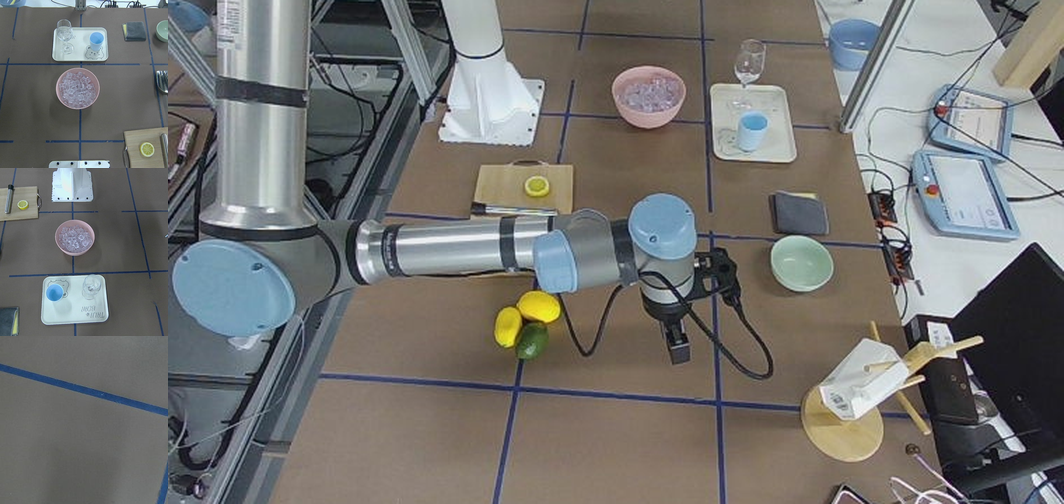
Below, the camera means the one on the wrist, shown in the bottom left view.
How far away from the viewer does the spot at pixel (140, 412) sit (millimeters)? 363 mm
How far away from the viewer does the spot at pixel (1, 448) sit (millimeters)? 389 mm
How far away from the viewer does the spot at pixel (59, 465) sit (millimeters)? 374 mm
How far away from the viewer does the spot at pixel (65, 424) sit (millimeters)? 378 mm
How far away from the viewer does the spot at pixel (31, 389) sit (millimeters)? 390 mm
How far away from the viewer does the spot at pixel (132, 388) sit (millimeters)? 367 mm
